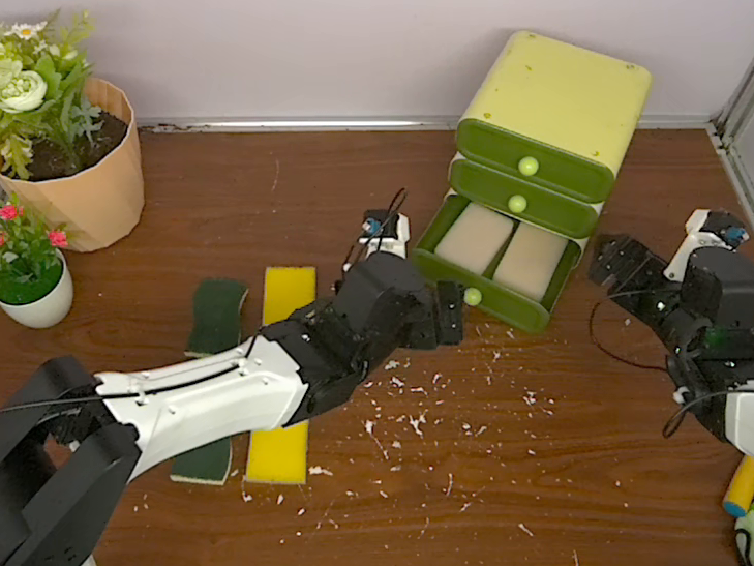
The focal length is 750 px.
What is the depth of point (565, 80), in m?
0.996
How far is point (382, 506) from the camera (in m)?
0.852
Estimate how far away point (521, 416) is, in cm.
92.1
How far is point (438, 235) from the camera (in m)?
1.065
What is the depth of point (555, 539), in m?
0.830
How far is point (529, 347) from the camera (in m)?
0.981
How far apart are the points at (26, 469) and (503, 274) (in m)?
0.689
